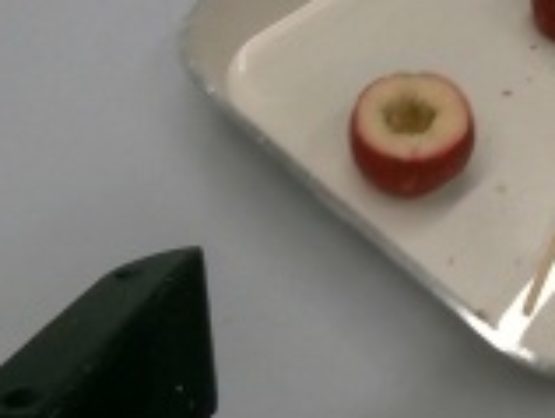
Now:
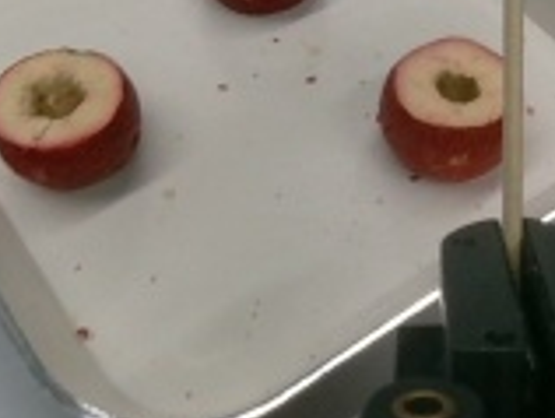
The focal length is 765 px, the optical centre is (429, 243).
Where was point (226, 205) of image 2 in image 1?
[552, 192]
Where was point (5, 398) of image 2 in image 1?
[431, 378]
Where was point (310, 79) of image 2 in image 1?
out of view
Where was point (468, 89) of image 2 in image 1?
out of view
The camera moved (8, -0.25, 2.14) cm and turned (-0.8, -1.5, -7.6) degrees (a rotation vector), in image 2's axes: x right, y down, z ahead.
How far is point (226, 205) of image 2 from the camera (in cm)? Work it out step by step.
In image 1: (552, 192)
Lens distortion: small
With the camera's turn undone = (552, 192) rotated by (0.8, 1.5, 7.6) degrees = (579, 199)
Disparity in x = 579 - 226 = 353 px
Pixels from centre = 579 - 429 = 150 px
Depth = (focal length · move right - pixels from centre · move ahead) / disparity = (765 · 8 - 150 · 2.14) / 353 = (6120 - 321) / 353 = 5799 / 353 = 16.4 cm
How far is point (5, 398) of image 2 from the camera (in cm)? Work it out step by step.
In image 1: (431, 378)
Lens distortion: small
With the camera's turn undone = (431, 378) rotated by (0.8, 1.5, 7.6) degrees = (434, 367)
Disparity in x = 434 - 5 = 429 px
Pixels from centre = 434 - 429 = 5 px
Depth = (focal length · move right - pixels from centre · move ahead) / disparity = (765 · 8 - 5 · 2.14) / 429 = (6120 - 10.7) / 429 = 6109.3 / 429 = 14.2 cm
